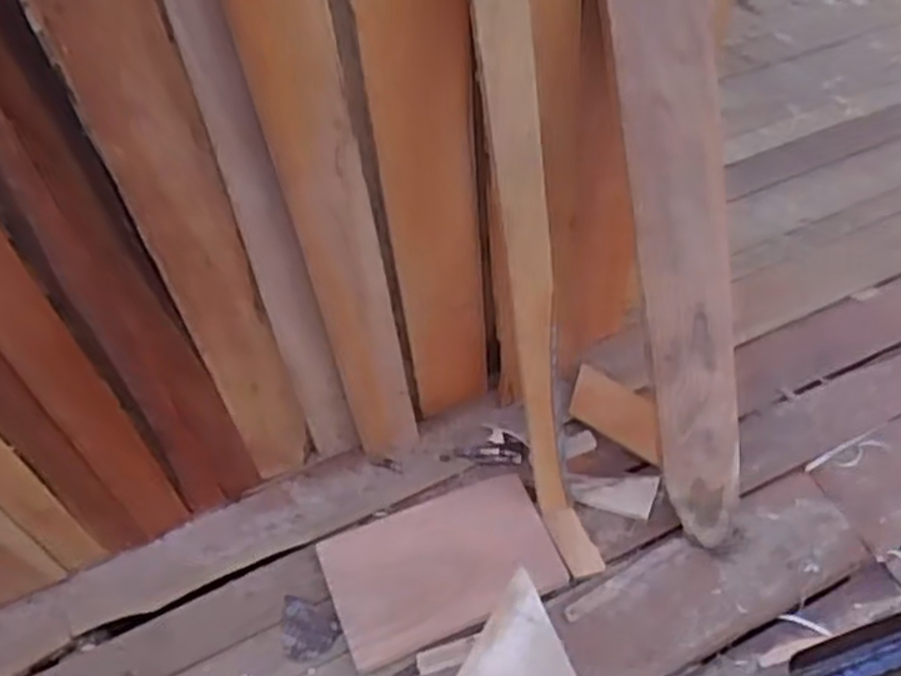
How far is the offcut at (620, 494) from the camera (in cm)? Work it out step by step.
Edges: (568, 488), (658, 491)
Real span ≈ 14.2 cm
Apparent span = √((658 - 568)² + (491 - 488)²) = 90 px
Focal length ≈ 880 px
Distance from the camera = focal length × real span / apparent span = 880 × 14.2 / 90 = 138.8 cm
